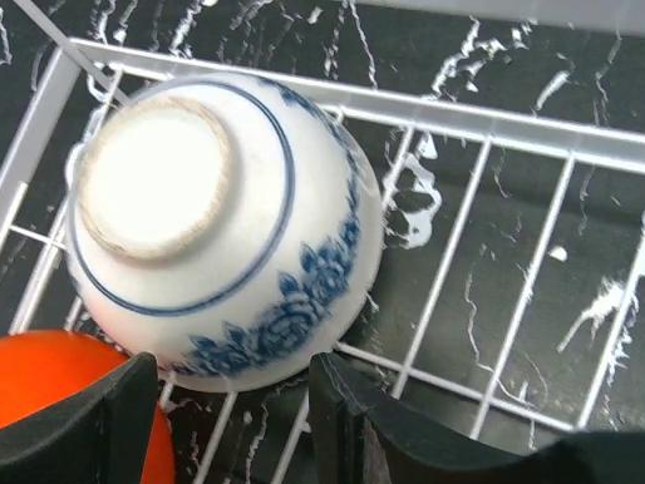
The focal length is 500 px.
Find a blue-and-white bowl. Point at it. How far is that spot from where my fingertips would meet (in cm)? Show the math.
Where the fingertips would meet: pixel (232, 361), depth ≈ 14.9 cm
Blue-and-white bowl: pixel (221, 226), depth ≈ 13.3 cm
Ahead = object depth − fingertip depth = 13.3 − 14.9 = -1.6 cm
Right of the fingertips ≈ -0.2 cm
Down from the fingertips ≈ -3.8 cm
Straight-line distance = √(ahead² + right² + down²) = √((-1.6)² + (-0.2)² + (-3.8)²) = 4.1 cm
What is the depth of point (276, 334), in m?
0.150
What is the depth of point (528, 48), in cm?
21.3
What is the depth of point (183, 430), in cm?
23.2
